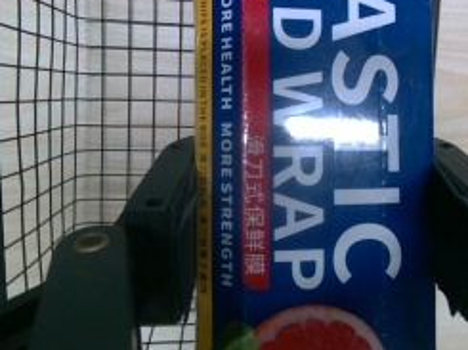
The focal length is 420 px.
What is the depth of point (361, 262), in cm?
7.0
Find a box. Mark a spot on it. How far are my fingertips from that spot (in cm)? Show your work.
Where the fingertips would meet: pixel (305, 163), depth ≈ 11.2 cm
Box: pixel (314, 56), depth ≈ 6.9 cm
Ahead = object depth − fingertip depth = 6.9 − 11.2 = -4.3 cm
Right of the fingertips ≈ -0.3 cm
Down from the fingertips ≈ -2.1 cm
Distance = √(ahead² + right² + down²) = √((-4.3)² + (-0.3)² + (-2.1)²) = 4.8 cm
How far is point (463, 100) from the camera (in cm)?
22.5
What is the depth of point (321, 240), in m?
0.069
